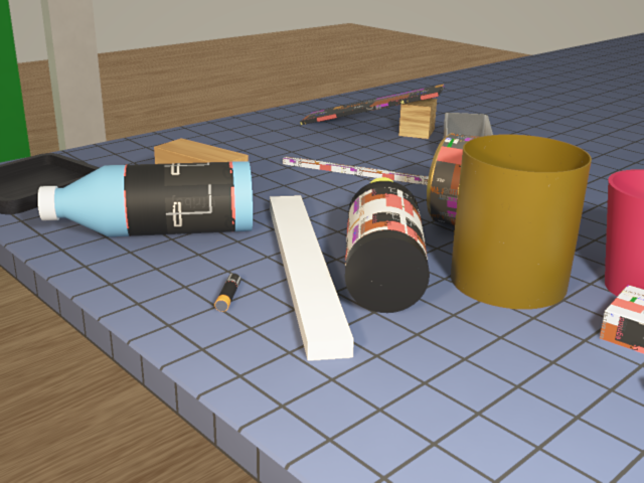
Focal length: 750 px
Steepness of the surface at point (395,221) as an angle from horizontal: 11°
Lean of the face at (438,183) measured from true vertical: 11°
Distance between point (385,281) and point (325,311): 5 centimeters
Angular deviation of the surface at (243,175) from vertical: 57°
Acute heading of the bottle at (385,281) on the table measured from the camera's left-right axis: 87°
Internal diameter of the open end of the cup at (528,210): 9 centimeters
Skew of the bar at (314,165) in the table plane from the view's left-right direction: 21°
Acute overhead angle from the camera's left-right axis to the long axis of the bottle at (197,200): 9°
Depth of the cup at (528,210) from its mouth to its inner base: 10 centimeters
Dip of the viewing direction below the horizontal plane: 24°
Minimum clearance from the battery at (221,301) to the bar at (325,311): 4 centimeters
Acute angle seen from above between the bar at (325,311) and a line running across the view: 81°
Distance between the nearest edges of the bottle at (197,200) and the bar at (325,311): 2 centimeters
